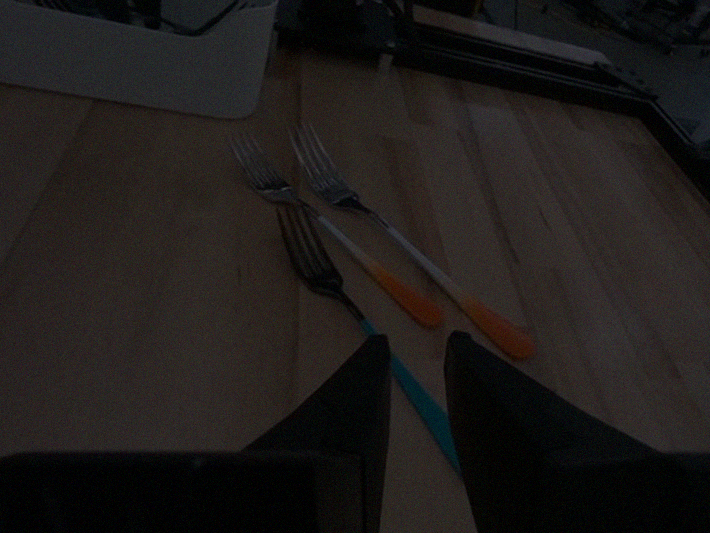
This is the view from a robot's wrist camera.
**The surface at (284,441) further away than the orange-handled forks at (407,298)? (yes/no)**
No

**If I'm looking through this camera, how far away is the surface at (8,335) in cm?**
Approximately 20.8 centimeters

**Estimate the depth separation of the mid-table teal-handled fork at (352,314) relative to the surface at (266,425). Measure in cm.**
Approximately 4.9 centimeters

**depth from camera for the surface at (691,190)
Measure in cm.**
Approximately 44.8 centimeters

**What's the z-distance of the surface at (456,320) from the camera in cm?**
Approximately 27.0 centimeters

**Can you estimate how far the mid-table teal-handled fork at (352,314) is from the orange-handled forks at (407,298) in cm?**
Approximately 3.4 centimeters

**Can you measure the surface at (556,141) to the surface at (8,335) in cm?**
Approximately 44.1 centimeters

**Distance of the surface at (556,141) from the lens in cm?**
Approximately 44.8 centimeters

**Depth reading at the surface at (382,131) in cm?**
Approximately 38.8 centimeters

